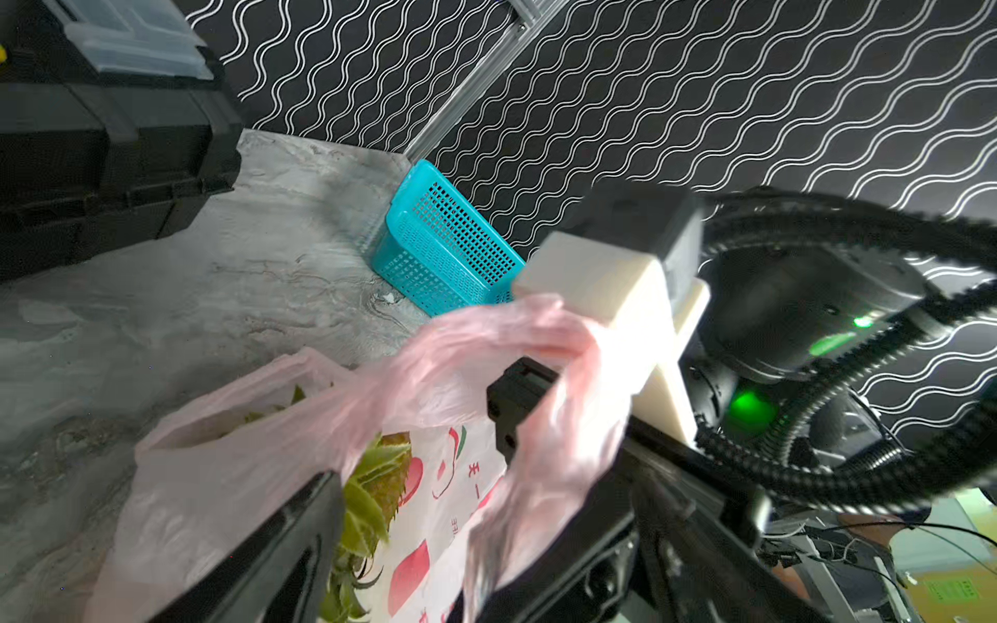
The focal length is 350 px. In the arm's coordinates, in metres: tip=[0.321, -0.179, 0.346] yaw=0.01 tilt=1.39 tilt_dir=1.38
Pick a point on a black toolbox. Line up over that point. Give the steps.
Black toolbox: pixel (107, 134)
Going straight down, the gripper lands: below the image
Gap right in the image: about -0.186 m
Gap up in the image: about 0.195 m
Image right, in the arm's axes = (cos(yaw), sin(yaw)) = (cos(0.01), sin(0.01)) = (1.000, 0.010)
Image up, in the arm's axes = (-sin(yaw), cos(yaw)) = (-0.010, 1.000)
Move = gap right * image right + gap up * image up = -0.186 * (1.000, 0.010) + 0.195 * (-0.010, 1.000) = (-0.188, 0.193) m
Goal = tip + move = (0.321, -0.179) + (-0.188, 0.193) = (0.133, 0.014) m
Distance to move = sqrt((-0.188)^2 + 0.193^2) = 0.269 m
Lined up already (within 0.02 m)? 0.269 >= 0.02, so no
